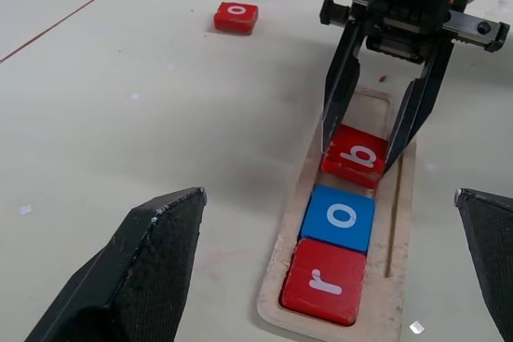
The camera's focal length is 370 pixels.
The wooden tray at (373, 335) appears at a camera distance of 5.8in.
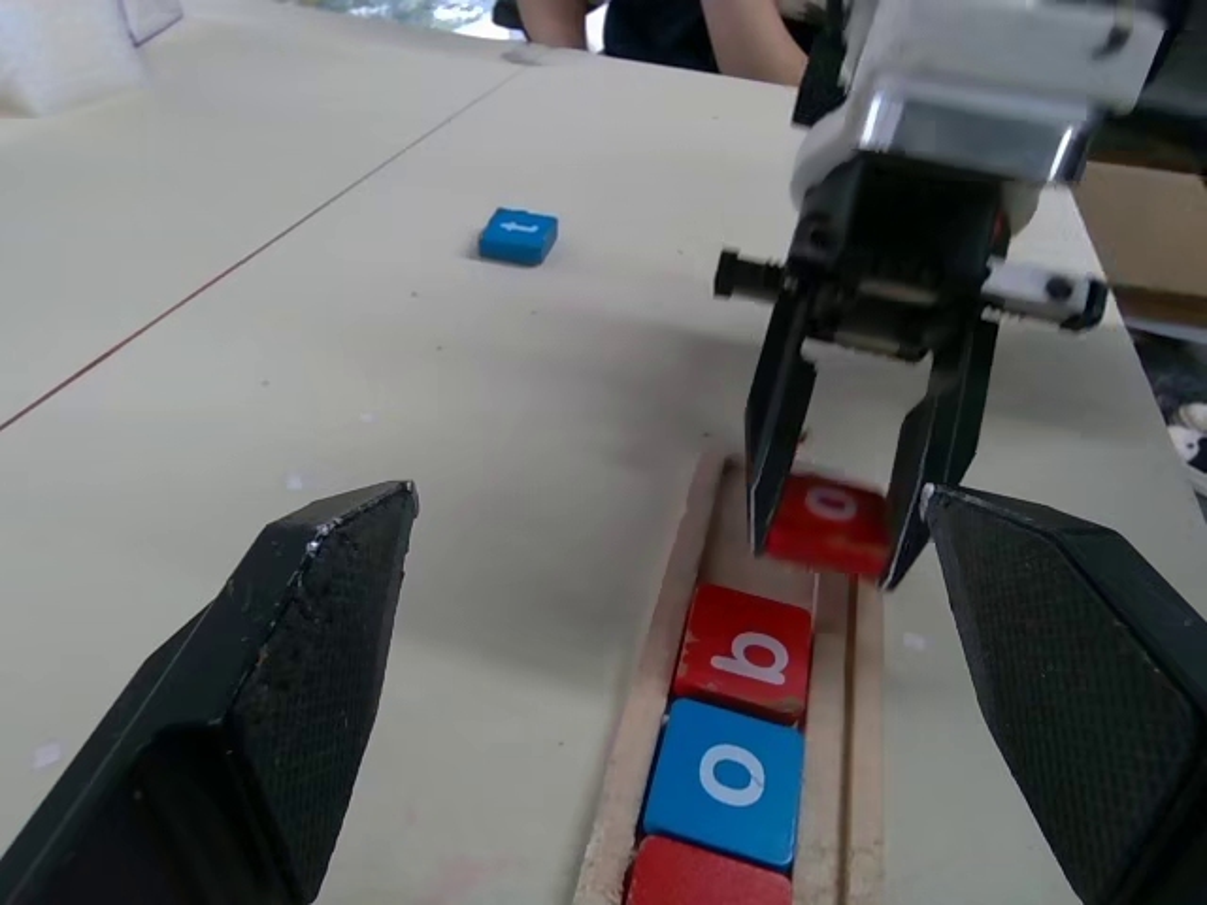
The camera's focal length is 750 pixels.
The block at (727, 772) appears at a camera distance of 6.3in.
